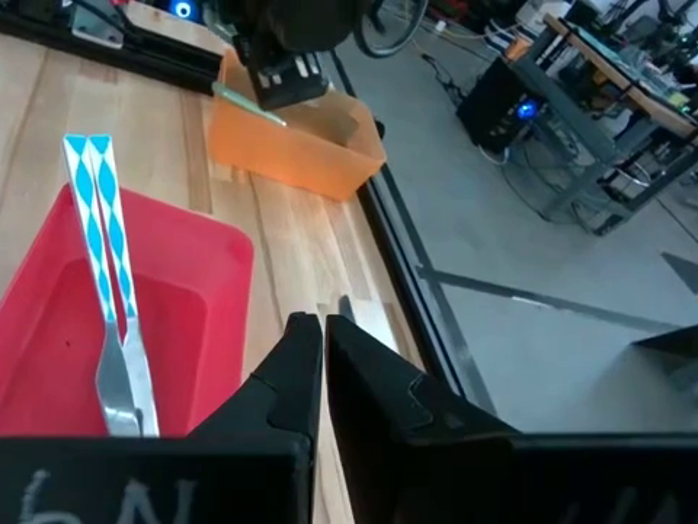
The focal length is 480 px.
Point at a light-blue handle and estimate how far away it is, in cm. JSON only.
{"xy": [74, 140], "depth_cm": 29.1}
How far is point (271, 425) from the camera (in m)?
0.060
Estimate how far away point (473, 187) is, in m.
2.784
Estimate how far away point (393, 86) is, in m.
3.323
